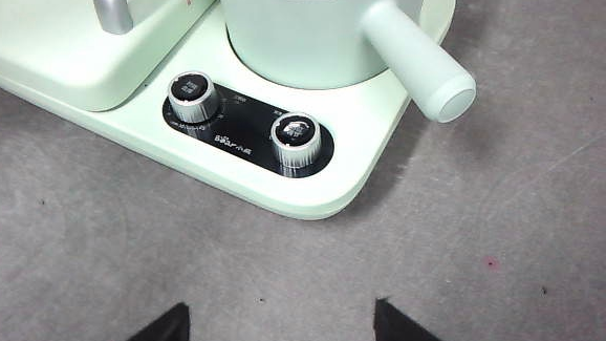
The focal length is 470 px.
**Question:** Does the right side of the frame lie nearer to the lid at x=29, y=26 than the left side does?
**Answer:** No

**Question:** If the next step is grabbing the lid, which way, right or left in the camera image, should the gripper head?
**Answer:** Left

